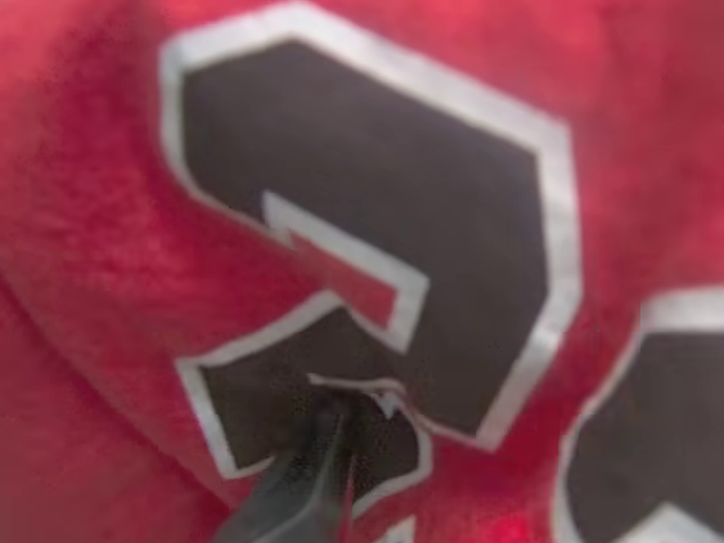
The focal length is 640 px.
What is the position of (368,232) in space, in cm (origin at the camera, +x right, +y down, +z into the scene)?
(0.1, -0.4, 6.5)

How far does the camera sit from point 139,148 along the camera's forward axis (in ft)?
0.242

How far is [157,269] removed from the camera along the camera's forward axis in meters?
0.076

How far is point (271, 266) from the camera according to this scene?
77 millimetres

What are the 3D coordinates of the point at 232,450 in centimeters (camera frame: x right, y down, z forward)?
(-1.7, 2.4, 8.8)

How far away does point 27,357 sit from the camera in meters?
0.088

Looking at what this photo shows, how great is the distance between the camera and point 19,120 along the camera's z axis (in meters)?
0.075

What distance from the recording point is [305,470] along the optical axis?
0.283ft

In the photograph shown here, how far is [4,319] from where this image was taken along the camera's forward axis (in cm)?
8.6

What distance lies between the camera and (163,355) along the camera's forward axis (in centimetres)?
8.2

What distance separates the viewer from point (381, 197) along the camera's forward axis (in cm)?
6.3
